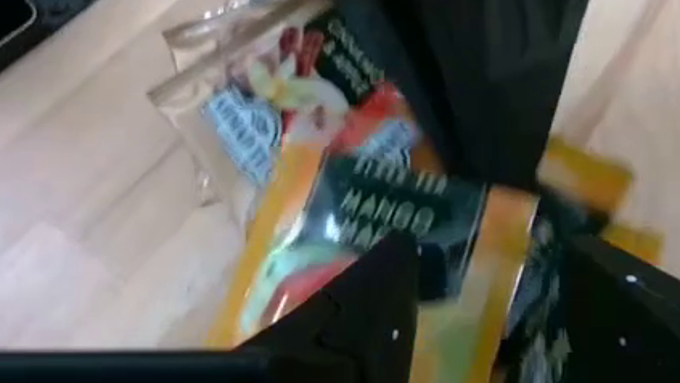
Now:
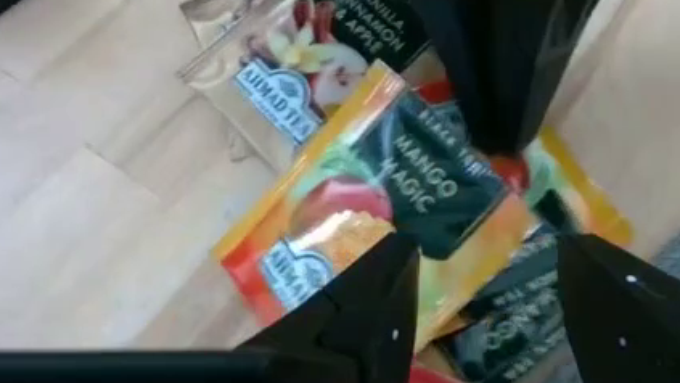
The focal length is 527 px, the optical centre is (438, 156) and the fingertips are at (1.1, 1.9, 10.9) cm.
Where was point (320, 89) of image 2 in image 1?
[294, 129]
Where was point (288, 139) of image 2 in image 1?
[250, 182]
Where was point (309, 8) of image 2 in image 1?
[297, 39]
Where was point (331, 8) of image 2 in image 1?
[320, 40]
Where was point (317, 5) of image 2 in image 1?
[306, 36]
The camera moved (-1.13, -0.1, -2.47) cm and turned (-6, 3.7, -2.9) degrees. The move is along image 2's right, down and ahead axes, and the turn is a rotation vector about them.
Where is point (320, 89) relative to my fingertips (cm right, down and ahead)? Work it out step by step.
In image 1: (294, 129)
Lens distortion: small
Without the rotation = (294, 129) rotated by (6, -3.7, 2.9) degrees = (258, 64)
Shift in x = 258 - 320 = -62 px
Pixels from centre = 258 - 438 = -180 px
Depth = (focal length * move right - pixels from centre * move ahead) / shift = (527 * (-1.13) - (-180) * (-2.47)) / (-62) = (-595.51 - 444.6) / (-62) = -1040.11 / (-62) = 16.8 cm
Right of the camera = (x - centre x) * depth / focal length = (320 - 438) * 16.8 / 527 = -3.8 cm
Down from the camera = (y - centre y) * depth / focal length = (89 - 156) * 16.8 / 527 = -2.1 cm
From the fingertips = (right, down, depth) - fingertips = (-3.8, -2.1, 16.8) - (1.1, 1.9, 10.9) = (-4.9, -4.0, 5.9) cm
Would closing now pinch that exact spot? no
